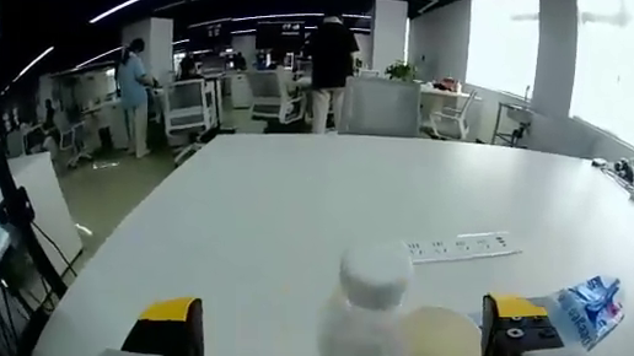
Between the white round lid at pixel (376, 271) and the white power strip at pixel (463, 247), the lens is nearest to the white round lid.
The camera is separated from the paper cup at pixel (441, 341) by 6.8 inches.
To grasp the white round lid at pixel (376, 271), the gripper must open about 1.2 inches.
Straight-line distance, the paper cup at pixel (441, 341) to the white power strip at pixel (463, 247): 9.3 inches.
